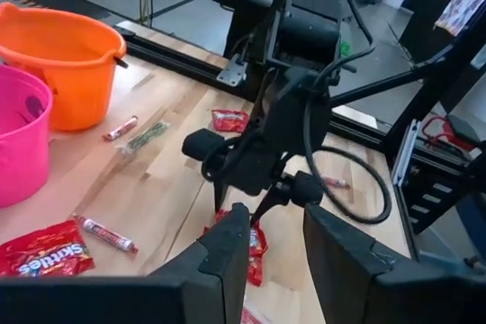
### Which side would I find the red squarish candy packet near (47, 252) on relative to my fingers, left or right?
left

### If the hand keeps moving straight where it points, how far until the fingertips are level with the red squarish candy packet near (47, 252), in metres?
around 0.160 metres

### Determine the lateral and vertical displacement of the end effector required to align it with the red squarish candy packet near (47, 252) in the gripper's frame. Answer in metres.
0.228 metres left; 0.138 metres down

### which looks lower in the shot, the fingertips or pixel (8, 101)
the fingertips

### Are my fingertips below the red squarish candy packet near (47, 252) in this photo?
no

